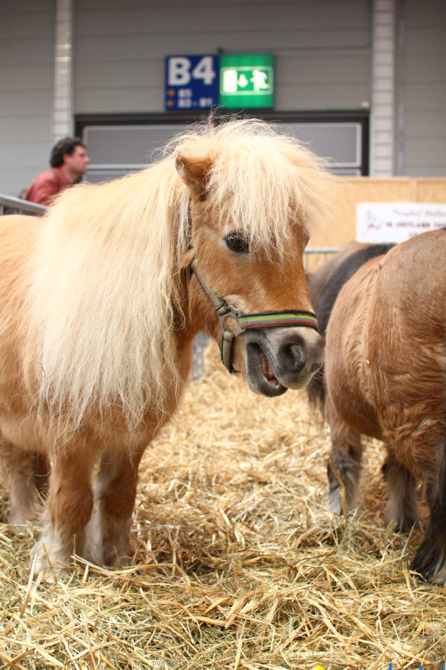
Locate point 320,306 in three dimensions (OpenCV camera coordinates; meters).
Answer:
(0.49, -0.14, 3.09)

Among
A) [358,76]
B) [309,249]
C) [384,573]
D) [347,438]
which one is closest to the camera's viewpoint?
[384,573]

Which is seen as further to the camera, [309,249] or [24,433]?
[309,249]

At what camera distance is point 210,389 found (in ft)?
17.9

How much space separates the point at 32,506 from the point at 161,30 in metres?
8.24

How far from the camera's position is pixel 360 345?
2.29 meters

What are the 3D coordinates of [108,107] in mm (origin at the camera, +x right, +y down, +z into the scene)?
(-1718, -3407, 9131)

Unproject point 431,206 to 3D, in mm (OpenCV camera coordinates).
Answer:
(2227, -1369, 6500)

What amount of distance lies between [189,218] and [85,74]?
8.34 meters

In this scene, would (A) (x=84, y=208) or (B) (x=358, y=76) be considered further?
(B) (x=358, y=76)

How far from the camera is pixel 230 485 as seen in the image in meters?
3.30

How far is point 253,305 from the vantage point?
174 centimetres

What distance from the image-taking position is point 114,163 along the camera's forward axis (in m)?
9.13

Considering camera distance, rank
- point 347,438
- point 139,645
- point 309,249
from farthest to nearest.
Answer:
point 309,249
point 347,438
point 139,645

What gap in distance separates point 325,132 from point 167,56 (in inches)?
102

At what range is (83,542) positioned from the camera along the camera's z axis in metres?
2.20

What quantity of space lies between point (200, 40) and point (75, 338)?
8.26 meters

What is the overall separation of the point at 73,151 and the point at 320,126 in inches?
197

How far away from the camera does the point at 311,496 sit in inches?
123

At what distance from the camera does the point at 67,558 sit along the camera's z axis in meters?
2.15

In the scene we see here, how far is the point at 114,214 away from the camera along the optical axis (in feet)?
6.46

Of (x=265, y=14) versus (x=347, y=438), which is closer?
(x=347, y=438)

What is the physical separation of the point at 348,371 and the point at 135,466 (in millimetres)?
888
